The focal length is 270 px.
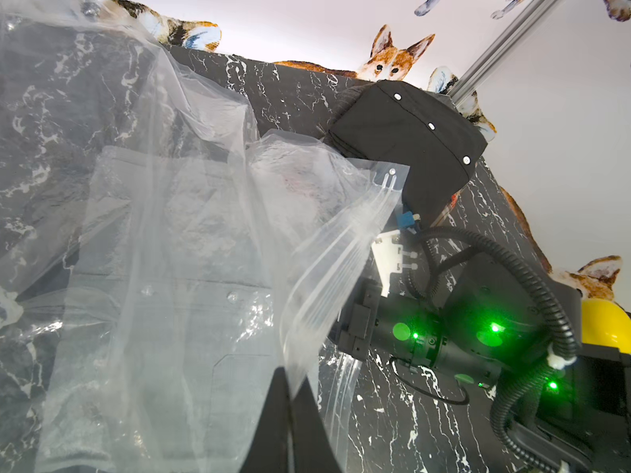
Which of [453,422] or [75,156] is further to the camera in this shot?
[453,422]

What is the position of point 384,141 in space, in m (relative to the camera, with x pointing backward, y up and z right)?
(-0.430, 0.141, 0.105)

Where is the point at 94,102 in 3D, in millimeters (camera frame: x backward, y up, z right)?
(-326, 168, -296)

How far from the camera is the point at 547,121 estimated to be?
0.603m

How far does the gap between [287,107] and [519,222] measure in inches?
23.16

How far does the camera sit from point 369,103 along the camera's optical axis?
0.447 meters

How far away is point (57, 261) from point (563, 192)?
2.815 ft

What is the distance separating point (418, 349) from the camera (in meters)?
0.248

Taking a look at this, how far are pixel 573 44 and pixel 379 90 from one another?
1.370 ft

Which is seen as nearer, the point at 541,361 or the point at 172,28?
the point at 541,361

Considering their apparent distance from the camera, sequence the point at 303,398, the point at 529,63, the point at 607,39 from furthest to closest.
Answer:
1. the point at 529,63
2. the point at 607,39
3. the point at 303,398

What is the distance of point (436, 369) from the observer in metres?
0.253

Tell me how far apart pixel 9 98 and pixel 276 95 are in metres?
0.372

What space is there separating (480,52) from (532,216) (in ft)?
1.309

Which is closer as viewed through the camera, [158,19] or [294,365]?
[294,365]

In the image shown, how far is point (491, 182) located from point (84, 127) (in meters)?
0.792

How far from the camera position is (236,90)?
451mm

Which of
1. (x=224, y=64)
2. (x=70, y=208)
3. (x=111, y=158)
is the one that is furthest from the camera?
(x=224, y=64)

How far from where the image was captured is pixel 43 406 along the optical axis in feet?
0.719

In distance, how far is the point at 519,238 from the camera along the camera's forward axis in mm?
620

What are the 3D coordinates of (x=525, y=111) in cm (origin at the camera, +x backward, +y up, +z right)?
(-63.3, 26.2, 46.2)

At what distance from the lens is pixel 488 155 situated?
707 millimetres

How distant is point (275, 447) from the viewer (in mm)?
63
